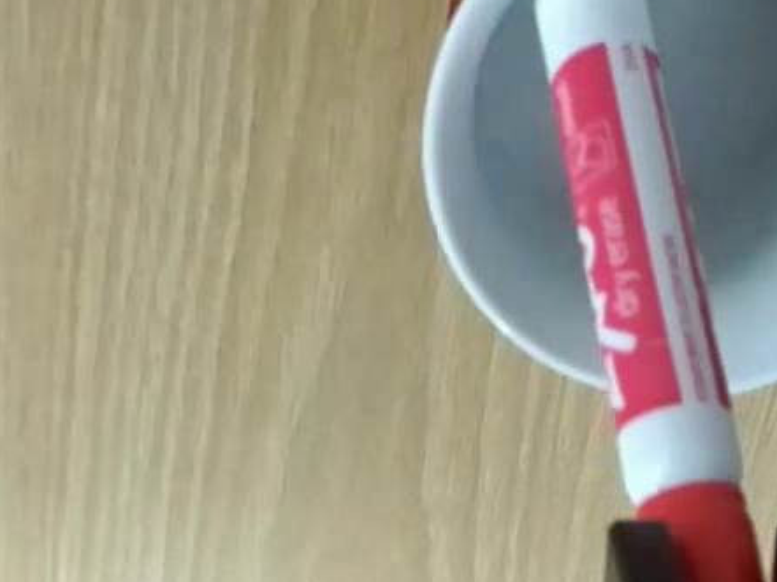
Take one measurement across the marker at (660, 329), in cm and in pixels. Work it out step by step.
True size ≈ 1.7 cm
Edge pixels: (599, 341), (713, 319)
Apparent size = √((713 - 599)² + (341 - 319)²) = 116 px
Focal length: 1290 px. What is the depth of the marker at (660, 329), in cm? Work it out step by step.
Distance = focal length · true size / apparent size = 1290 · 1.7 / 116 = 18.9 cm
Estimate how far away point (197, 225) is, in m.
0.33
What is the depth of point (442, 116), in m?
0.22
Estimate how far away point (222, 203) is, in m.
0.33
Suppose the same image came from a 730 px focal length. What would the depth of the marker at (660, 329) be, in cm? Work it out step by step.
Distance = focal length · true size / apparent size = 730 · 1.7 / 116 = 10.7 cm
